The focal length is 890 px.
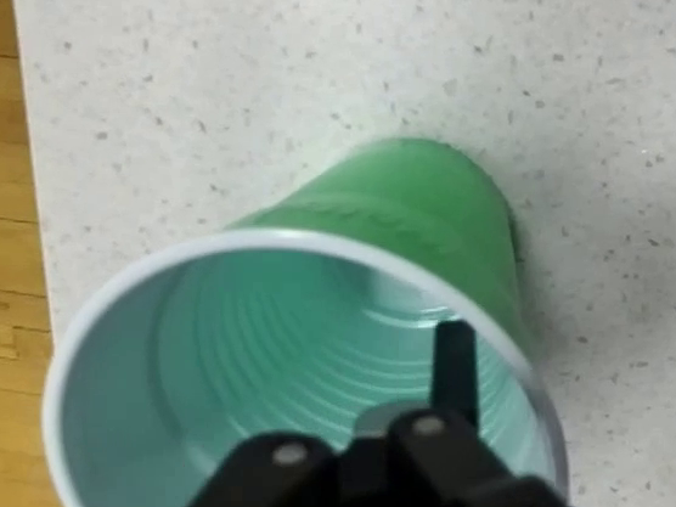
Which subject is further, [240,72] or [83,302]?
[83,302]

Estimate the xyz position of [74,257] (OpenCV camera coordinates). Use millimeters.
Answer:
(-79, 1, 285)

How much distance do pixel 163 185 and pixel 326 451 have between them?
16.4 cm

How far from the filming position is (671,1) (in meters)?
0.215

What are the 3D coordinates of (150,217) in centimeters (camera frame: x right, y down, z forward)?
(-5.4, -1.1, 27.4)

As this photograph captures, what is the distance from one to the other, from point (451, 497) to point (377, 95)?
0.520 feet

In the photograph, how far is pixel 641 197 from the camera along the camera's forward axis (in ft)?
0.770

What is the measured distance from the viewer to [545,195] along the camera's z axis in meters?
0.241

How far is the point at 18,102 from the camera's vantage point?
1310 millimetres

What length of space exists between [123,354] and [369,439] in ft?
0.187

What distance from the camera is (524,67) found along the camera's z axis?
23.0cm

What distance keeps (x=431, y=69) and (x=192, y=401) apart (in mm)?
107

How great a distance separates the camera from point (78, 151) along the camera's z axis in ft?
0.889

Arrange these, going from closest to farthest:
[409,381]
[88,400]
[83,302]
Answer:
[88,400] → [409,381] → [83,302]

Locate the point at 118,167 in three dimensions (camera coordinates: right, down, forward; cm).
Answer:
(-6.2, -2.5, 27.0)

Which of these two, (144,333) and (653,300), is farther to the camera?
(653,300)

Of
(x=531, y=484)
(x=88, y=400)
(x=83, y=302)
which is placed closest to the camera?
(x=531, y=484)

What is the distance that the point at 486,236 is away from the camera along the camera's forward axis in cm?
18.8

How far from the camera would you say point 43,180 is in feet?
0.911

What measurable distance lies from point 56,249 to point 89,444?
0.437 ft

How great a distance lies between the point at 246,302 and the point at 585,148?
0.098 meters

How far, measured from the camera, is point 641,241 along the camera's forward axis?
0.239 metres
